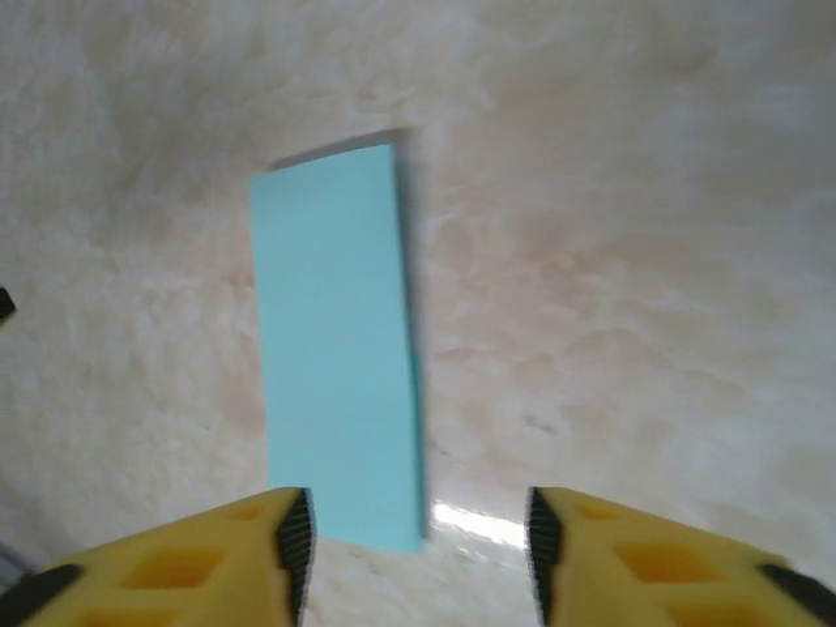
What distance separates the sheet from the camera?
28.0 centimetres
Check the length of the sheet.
21.8 centimetres
